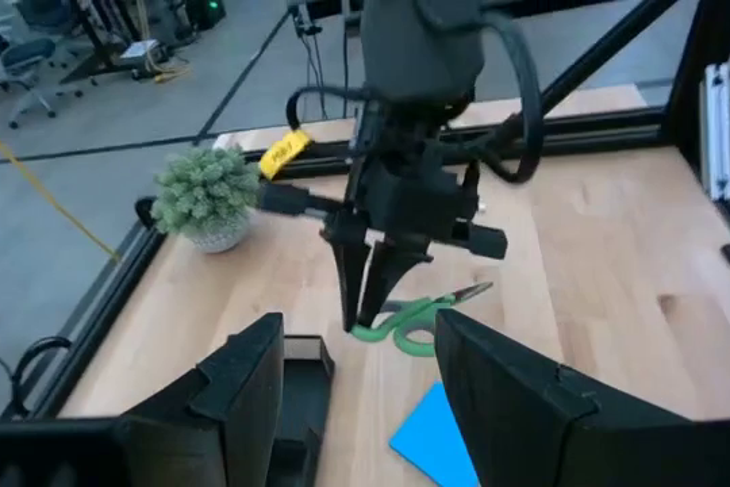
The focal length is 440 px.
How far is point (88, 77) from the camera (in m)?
4.558
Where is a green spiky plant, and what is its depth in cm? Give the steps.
Position in the image: (208, 180)
Edges: (203, 149), (206, 231)
Size in the image = sqrt((206 - 203)^2 + (231 - 149)^2) = 82 px
Physical size ≈ 10.9 cm
Depth = focal length * physical size / size in the image = 440 * 10.9 / 82 = 58.5 cm
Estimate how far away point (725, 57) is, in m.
0.493
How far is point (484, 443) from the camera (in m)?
0.081
